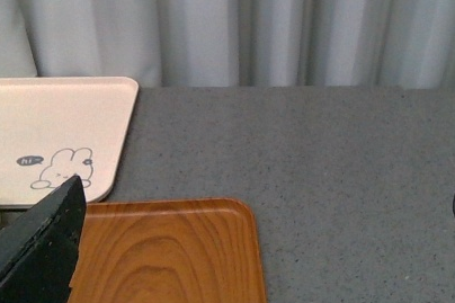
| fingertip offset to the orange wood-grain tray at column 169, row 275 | 58 millimetres left / 281 millimetres down / 189 millimetres forward. |
